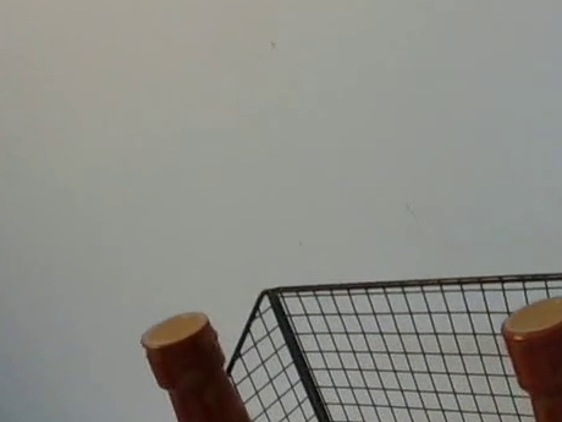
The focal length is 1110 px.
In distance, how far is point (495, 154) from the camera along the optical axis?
671mm

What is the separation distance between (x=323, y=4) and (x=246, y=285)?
0.825 feet

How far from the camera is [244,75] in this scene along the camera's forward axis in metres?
0.75

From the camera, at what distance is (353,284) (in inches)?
30.48

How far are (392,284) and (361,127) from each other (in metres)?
0.11

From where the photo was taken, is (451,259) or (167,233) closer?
(451,259)

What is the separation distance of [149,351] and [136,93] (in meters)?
0.34

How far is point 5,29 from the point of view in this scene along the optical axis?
0.86m

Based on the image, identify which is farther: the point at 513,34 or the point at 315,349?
the point at 315,349

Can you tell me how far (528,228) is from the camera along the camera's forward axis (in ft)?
2.25

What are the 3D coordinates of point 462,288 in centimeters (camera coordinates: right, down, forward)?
(11.9, 5.1, 72.8)

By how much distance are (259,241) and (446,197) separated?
0.554 feet

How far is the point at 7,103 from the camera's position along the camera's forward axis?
2.950 feet

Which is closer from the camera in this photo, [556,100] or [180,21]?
[556,100]

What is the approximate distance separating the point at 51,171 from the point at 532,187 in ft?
1.33

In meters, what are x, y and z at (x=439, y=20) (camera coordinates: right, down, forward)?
(0.091, -0.111, 0.647)

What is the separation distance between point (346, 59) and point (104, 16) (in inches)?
7.49

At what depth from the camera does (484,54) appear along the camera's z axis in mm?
641

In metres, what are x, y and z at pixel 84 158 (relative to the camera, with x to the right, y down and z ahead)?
(-0.144, -0.038, 0.879)

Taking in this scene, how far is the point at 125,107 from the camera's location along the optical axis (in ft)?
2.71

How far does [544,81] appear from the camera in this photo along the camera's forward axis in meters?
0.63
